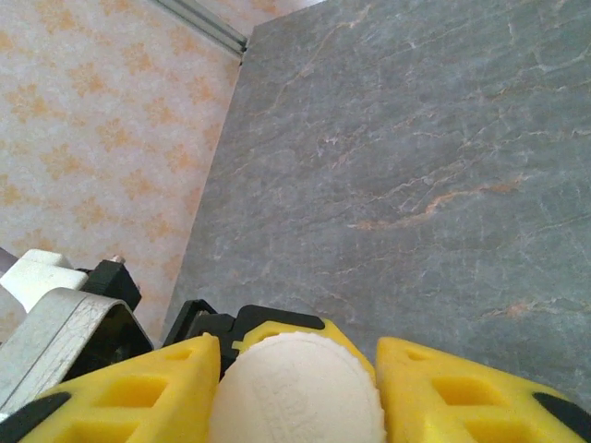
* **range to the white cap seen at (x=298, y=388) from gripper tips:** 0.015m
